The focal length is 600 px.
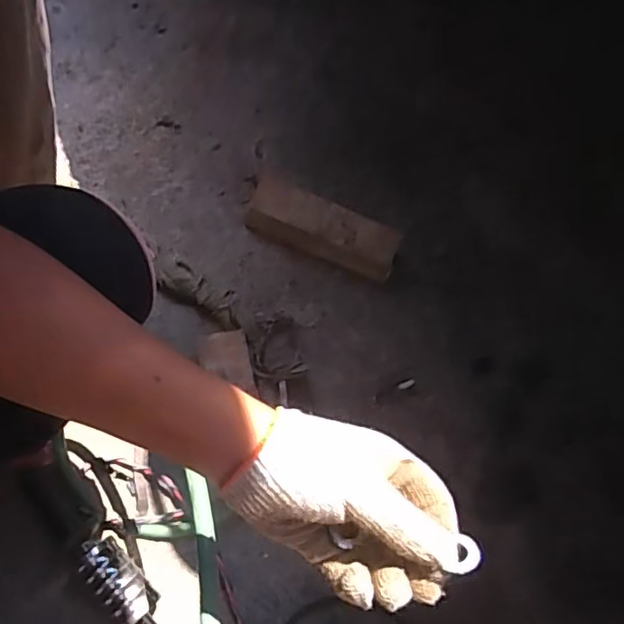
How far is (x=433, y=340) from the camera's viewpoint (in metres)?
0.940

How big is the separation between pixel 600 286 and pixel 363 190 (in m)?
0.373

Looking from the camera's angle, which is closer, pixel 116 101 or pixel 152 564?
pixel 152 564

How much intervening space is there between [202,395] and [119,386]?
5.1cm

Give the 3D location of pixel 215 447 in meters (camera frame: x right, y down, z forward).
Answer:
(-0.056, 0.079, 0.334)

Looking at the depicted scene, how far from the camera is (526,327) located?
990 millimetres

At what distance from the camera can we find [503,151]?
1090 millimetres

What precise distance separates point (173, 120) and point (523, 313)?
60.7cm

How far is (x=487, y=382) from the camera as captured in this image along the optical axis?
943mm

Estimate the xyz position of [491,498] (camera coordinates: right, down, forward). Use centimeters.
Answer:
(24.2, 26.4, 85.9)

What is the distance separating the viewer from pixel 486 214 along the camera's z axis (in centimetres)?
103.9

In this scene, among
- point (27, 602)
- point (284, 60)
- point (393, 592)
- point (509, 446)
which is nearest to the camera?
point (393, 592)

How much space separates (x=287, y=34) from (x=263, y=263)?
0.407 metres

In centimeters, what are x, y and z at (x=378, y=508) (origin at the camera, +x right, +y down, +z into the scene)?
(3.5, 10.9, 32.5)

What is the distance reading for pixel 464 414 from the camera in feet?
2.991

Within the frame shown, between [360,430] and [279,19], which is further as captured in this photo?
[279,19]

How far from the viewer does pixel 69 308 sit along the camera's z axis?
1.103 ft

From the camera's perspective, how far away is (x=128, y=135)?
954 millimetres

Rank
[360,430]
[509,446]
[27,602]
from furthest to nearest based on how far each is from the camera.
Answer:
[509,446]
[27,602]
[360,430]

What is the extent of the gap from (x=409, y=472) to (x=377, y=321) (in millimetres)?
581

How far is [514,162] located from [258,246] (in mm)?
428

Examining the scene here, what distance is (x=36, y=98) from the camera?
53.7cm

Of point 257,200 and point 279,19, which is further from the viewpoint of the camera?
point 279,19
